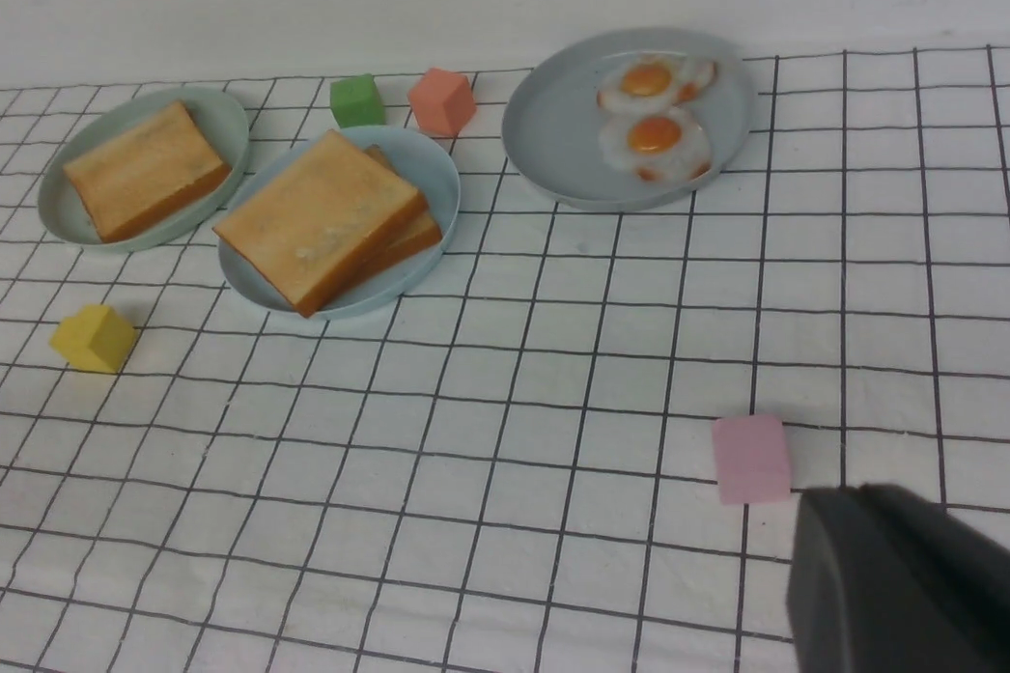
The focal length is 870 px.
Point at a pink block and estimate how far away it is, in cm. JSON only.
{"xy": [749, 459], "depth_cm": 44.4}
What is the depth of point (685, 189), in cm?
59.7
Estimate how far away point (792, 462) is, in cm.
47.4
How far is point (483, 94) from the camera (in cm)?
73.1
